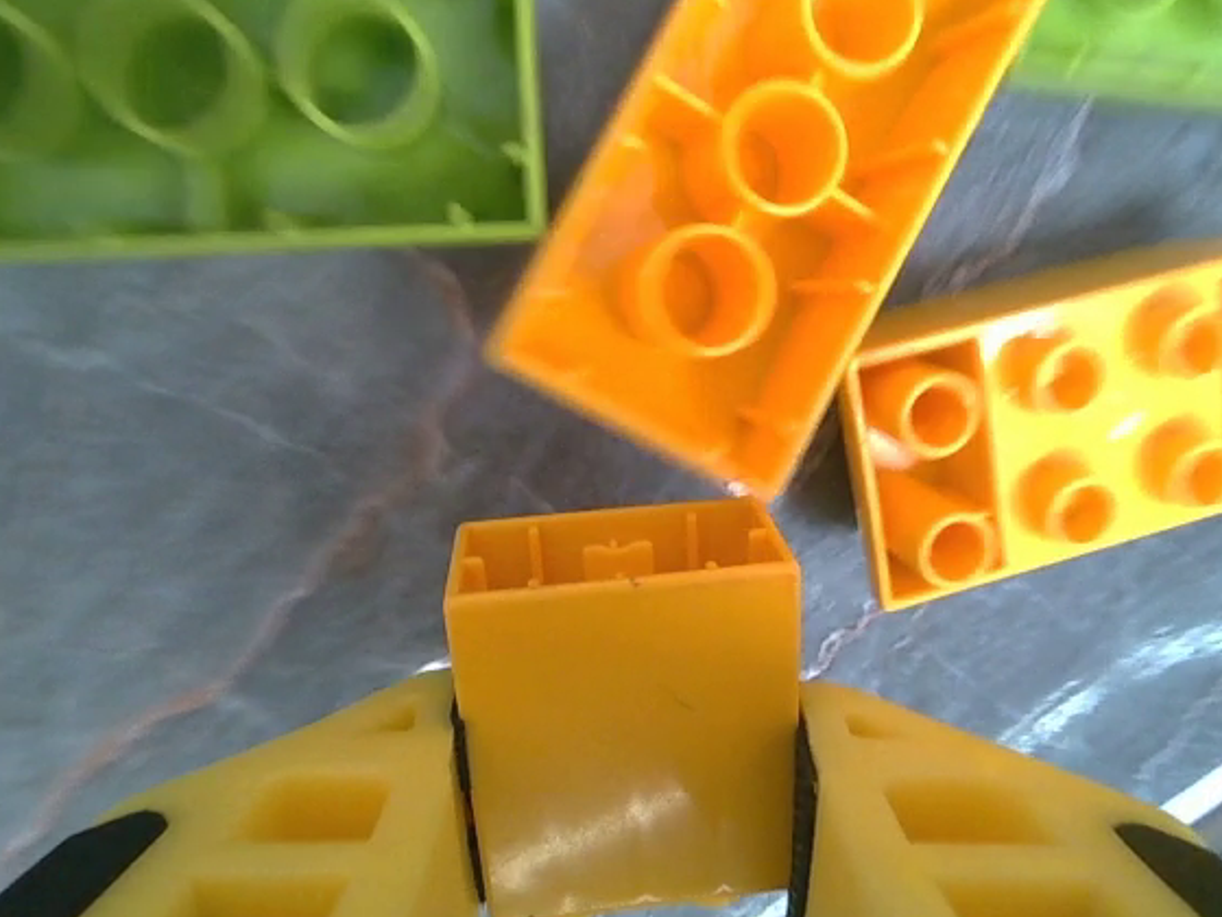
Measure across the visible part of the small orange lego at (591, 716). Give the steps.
Real span ≈ 3.3 cm
Opposite edges: (457, 729), (800, 698)
Span in the image = √((800 - 457)² + (729 - 698)²) = 344 px
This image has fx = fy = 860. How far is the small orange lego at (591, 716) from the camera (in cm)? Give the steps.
Depth = focal length · real span / span in the image = 860 · 3.3 / 344 = 8.2 cm
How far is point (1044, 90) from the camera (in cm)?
10.1
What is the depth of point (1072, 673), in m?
0.130
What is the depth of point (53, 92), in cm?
7.5
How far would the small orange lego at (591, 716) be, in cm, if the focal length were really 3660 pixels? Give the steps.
Depth = focal length · real span / span in the image = 3660 · 3.3 / 344 = 35.1 cm
